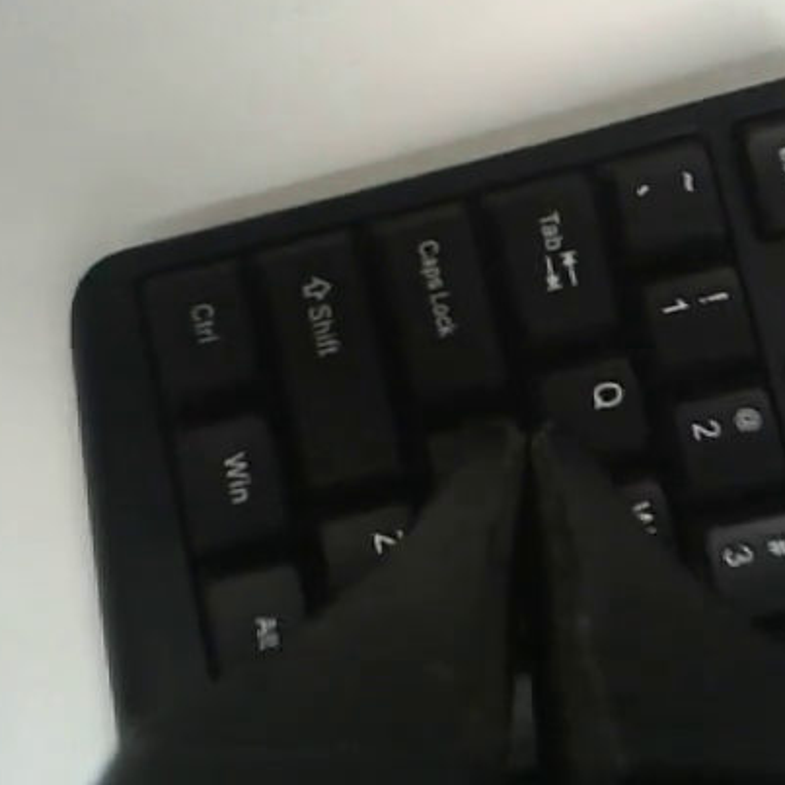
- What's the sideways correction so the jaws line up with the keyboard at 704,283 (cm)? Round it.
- right by 3 cm
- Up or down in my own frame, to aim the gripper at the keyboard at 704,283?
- up
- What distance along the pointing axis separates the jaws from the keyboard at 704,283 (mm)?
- 37 mm
